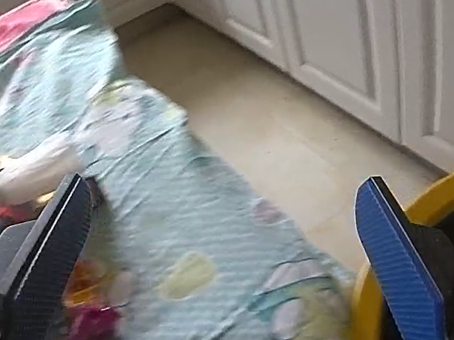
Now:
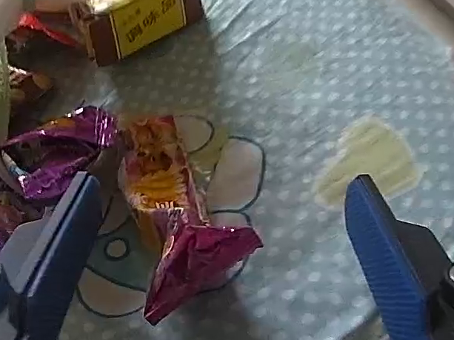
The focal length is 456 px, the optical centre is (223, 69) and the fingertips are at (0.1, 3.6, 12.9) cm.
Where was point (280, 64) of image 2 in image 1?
[147, 225]
